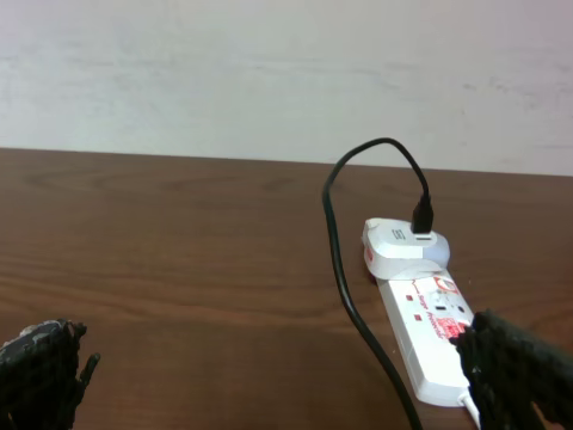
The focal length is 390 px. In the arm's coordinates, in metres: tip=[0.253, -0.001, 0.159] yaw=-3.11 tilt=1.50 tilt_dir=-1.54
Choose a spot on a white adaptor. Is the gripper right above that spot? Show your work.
White adaptor: at (405, 256)
Going straight down, the gripper lands: below the picture
Gap right in the picture ≈ 0.123 m
Gap up in the picture ≈ 0.208 m
Picture right, in the arm's axes = (cos(yaw), sin(yaw)) = (cos(-3.11), sin(-3.11)) = (-1.000, -0.032)
Picture up, in the arm's axes = (-sin(yaw), cos(yaw)) = (0.032, -1.000)
Move = gap right · picture right + gap up · picture up = 0.123 · (-1.000, -0.032) + 0.208 · (0.032, -1.000) = (-0.116, -0.212) m
New position = tip + move = (0.253, -0.001) + (-0.116, -0.212) = (0.137, -0.213) m
Length of the move = √((-0.116)² + (-0.212)²) = 0.242 m
Lined up (within 0.02 m)? 0.242 ≥ 0.02, so no
